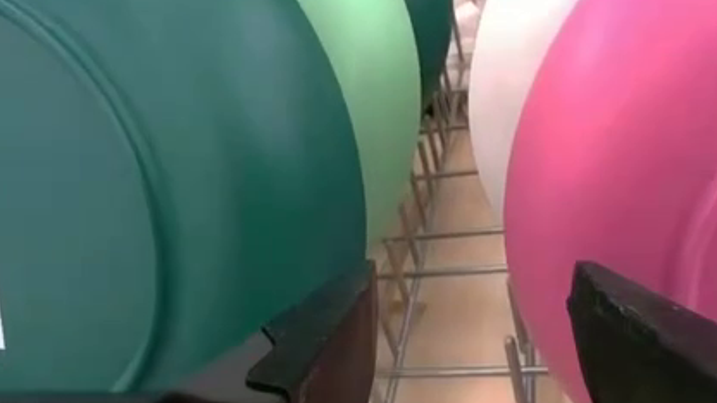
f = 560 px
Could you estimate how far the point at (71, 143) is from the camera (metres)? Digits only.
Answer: 0.164
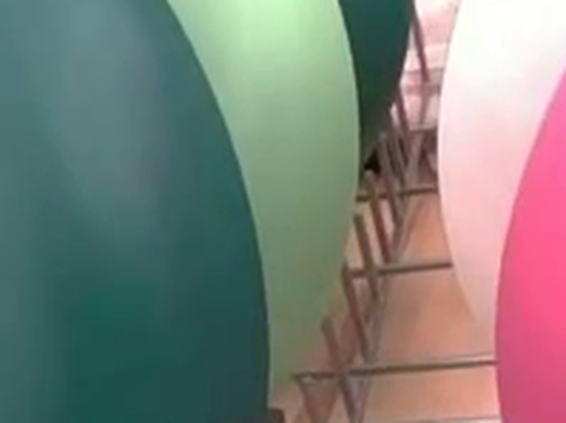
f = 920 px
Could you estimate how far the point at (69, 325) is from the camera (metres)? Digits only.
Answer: 0.158
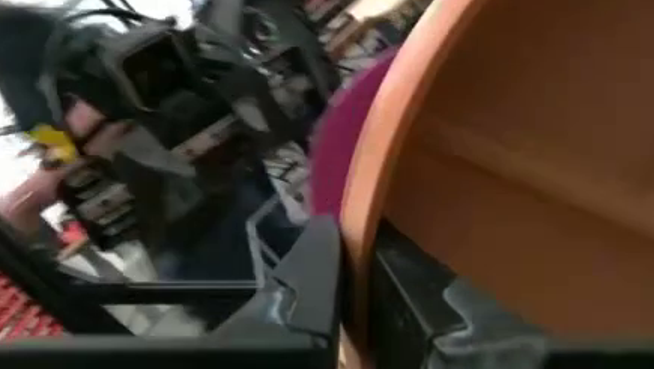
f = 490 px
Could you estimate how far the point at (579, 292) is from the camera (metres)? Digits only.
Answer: 0.134
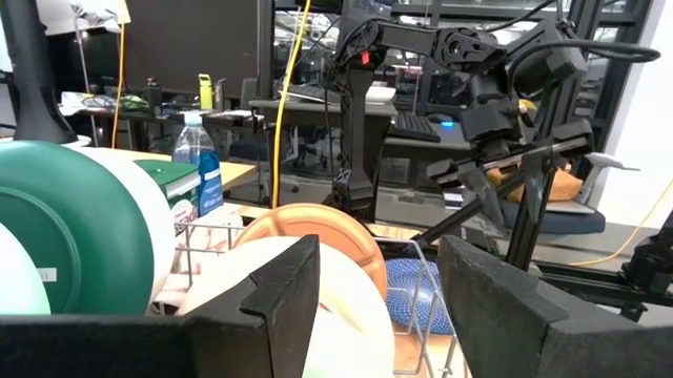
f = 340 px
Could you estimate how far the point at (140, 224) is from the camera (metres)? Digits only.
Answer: 0.333
